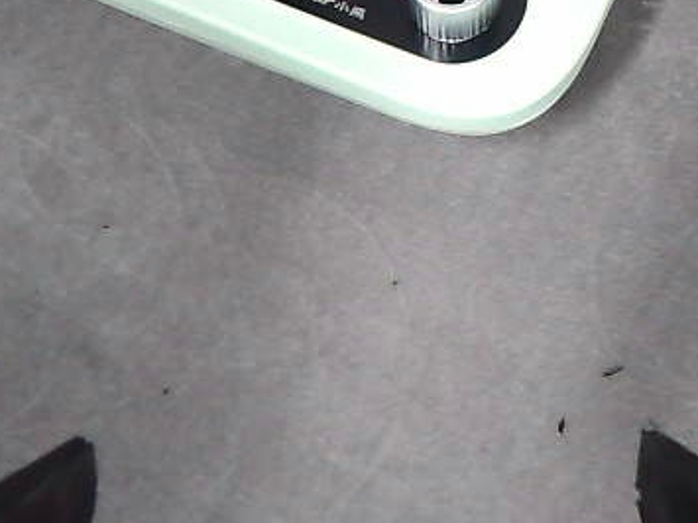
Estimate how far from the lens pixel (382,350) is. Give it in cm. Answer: Somewhere near 34.8 cm.
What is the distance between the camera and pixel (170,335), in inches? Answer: Estimated at 14.2 in.
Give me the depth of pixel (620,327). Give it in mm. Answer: It's roughly 338 mm from the lens.
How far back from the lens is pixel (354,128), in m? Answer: The depth is 0.370 m.
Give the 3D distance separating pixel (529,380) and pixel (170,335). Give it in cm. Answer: 14.4 cm or so.
